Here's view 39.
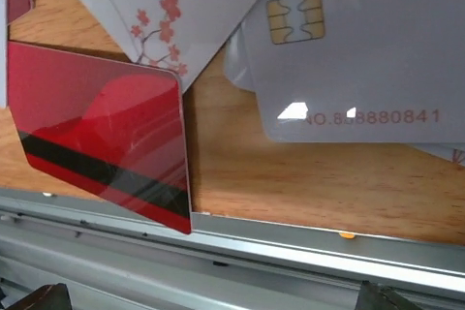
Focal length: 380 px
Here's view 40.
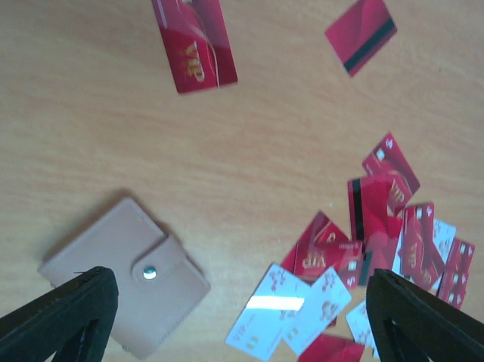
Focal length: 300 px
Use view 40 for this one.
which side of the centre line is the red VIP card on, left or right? Right.
